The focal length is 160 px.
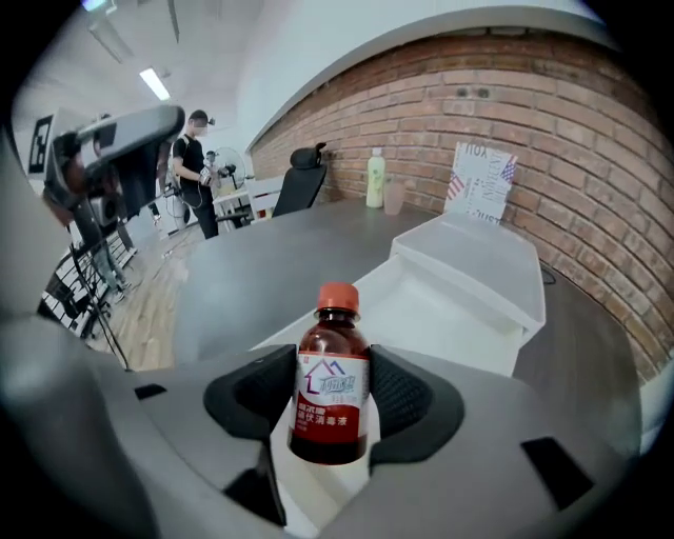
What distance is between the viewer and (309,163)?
907 millimetres

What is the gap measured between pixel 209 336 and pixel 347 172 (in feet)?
3.329

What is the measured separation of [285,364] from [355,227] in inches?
17.16

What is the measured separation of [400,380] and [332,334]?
44 mm

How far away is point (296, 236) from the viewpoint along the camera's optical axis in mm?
448

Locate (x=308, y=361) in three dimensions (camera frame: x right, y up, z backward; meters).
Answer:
(-0.016, -0.053, -0.083)

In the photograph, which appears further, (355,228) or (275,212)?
(275,212)

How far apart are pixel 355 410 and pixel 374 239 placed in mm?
378

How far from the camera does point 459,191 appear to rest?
37.6cm

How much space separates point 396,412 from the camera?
61 mm

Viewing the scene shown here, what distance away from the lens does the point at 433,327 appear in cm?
17.0

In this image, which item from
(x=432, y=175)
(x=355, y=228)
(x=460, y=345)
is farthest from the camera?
(x=432, y=175)

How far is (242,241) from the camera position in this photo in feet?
1.505

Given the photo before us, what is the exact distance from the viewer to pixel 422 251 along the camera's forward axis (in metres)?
0.185

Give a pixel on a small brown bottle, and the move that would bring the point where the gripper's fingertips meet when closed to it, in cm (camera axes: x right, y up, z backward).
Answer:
(331, 384), offset (0.5, -1.0, 3.0)

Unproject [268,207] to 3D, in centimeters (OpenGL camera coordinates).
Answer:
(-59.6, 53.8, -130.1)

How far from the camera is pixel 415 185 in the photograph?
587 mm

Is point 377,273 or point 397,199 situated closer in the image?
point 377,273
